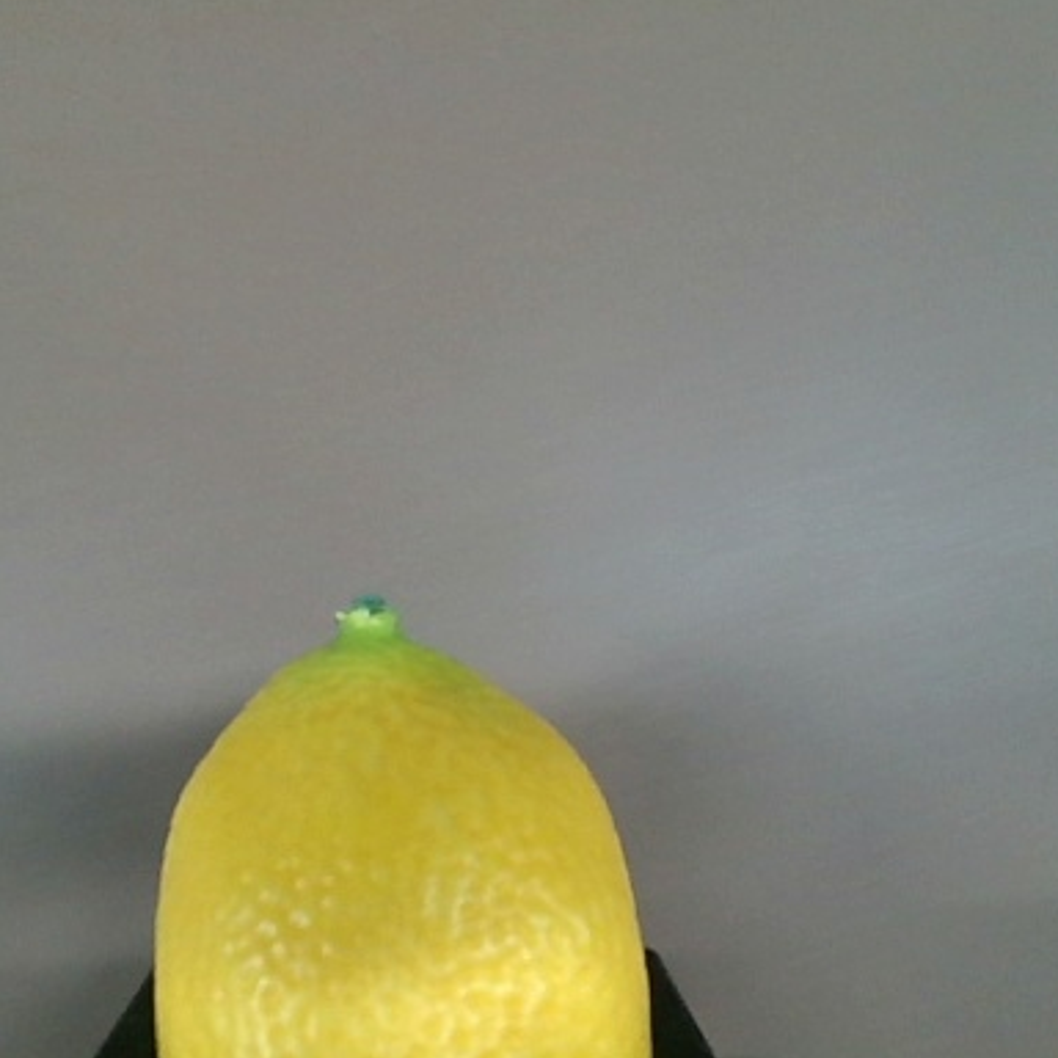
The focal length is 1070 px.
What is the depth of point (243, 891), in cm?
10.9
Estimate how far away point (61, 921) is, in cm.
21.2
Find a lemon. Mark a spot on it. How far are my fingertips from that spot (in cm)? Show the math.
Where the fingertips would meet: at (416, 987), depth ≈ 16.4 cm
Lemon: at (403, 1009), depth ≈ 10.1 cm
Ahead = object depth − fingertip depth = 10.1 − 16.4 = -6.3 cm
Right of the fingertips ≈ 0.3 cm
Down from the fingertips ≈ -2.1 cm
Total distance = √(ahead² + right² + down²) = √((-6.3)² + 0.3² + (-2.1)²) = 6.6 cm
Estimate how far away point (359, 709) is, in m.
0.12
